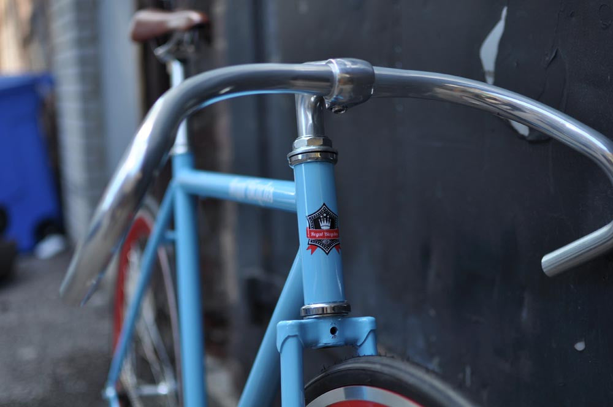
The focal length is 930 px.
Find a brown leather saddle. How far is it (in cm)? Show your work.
Pixel: (164, 22)
Edge pixels: (130, 28), (208, 16)
Size in the image = √((208 - 130)² + (28 - 16)²) = 79 px
True size ≈ 18.0 cm
Distance from the camera = focal length · true size / size in the image = 930 · 18.0 / 79 = 211.9 cm
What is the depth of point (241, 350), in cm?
292.2
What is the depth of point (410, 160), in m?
1.953
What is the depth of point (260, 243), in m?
2.771
